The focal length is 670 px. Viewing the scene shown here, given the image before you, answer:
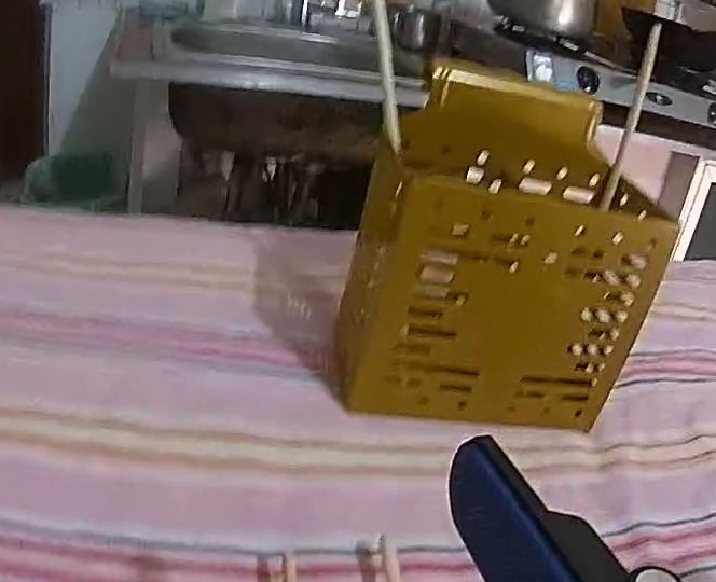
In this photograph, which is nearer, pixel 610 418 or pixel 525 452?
pixel 525 452

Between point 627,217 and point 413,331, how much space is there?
0.119 m

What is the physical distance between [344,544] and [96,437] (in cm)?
11.9

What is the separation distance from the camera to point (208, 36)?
117.3cm

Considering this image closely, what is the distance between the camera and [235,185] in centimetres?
131.6

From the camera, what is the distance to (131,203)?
49.53 inches

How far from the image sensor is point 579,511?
30.5 centimetres

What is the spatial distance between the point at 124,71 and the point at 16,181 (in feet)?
2.634

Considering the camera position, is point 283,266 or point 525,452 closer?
point 525,452

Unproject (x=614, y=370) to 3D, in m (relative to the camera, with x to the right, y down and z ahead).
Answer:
(0.146, 0.044, 0.353)

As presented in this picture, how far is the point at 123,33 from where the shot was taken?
108.7cm

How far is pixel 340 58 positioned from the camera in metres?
1.193

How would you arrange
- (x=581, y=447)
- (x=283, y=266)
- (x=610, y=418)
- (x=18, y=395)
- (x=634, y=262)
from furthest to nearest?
(x=283, y=266) → (x=610, y=418) → (x=581, y=447) → (x=634, y=262) → (x=18, y=395)

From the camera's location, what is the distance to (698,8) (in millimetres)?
1744

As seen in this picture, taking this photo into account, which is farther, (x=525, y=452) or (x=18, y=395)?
(x=525, y=452)

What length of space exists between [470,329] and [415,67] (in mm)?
1025

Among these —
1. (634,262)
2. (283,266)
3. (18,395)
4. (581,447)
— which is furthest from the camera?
(283,266)

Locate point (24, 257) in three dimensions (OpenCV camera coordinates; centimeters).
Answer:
(-20.6, -2.1, 37.7)

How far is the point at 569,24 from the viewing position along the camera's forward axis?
1246 mm

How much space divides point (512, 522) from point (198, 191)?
1.263 meters

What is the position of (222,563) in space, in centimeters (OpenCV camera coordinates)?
(-4.7, 10.6, 24.0)

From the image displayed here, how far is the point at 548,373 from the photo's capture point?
345 mm

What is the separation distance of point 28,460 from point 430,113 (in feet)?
0.851
